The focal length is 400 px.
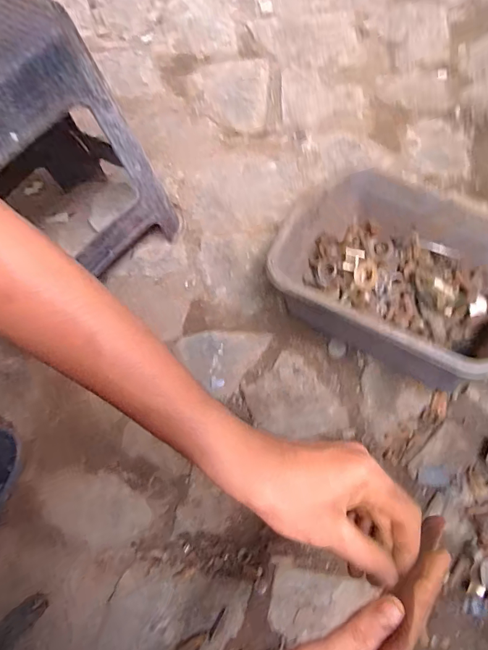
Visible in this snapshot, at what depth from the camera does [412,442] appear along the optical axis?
504mm

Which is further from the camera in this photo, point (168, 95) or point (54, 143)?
point (168, 95)

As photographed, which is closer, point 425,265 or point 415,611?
point 415,611

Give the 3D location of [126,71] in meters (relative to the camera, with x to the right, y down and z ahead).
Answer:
(-0.214, -0.479, 0.950)

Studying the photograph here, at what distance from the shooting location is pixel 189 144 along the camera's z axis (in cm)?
86.3

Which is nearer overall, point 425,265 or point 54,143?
point 425,265

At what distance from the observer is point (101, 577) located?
19.25 inches

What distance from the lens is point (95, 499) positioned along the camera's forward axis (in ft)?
1.795

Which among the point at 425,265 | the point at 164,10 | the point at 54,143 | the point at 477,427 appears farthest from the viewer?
the point at 164,10

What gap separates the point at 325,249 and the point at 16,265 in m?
0.457

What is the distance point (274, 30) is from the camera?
1002 millimetres

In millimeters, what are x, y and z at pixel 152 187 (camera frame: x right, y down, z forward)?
(-125, -189, 670)

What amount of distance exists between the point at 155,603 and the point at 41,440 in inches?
10.91

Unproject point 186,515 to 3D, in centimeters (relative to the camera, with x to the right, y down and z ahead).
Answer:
(-7.4, 25.7, 51.2)

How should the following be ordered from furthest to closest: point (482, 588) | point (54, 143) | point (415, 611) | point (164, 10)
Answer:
point (164, 10)
point (54, 143)
point (482, 588)
point (415, 611)

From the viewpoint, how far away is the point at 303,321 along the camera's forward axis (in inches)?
24.20

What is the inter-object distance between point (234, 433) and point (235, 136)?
2.487ft

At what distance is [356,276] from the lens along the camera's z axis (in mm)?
581

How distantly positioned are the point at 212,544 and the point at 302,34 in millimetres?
1037

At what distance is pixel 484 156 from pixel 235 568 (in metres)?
0.839

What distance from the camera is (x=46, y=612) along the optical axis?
47.8 cm

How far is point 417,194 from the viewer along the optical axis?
599mm

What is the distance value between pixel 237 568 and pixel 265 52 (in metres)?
1.005
